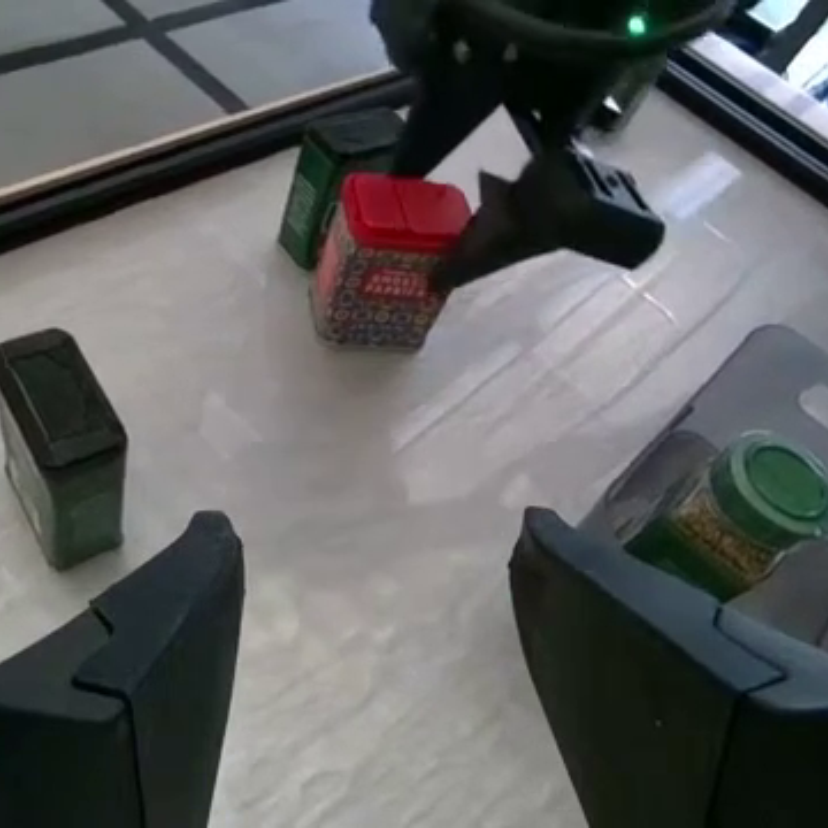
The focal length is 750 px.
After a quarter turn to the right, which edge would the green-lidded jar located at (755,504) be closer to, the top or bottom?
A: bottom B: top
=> A
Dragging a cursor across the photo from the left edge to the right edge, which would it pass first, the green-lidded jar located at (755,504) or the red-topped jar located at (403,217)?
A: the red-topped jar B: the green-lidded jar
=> A
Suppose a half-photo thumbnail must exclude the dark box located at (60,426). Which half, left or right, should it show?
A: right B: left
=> A
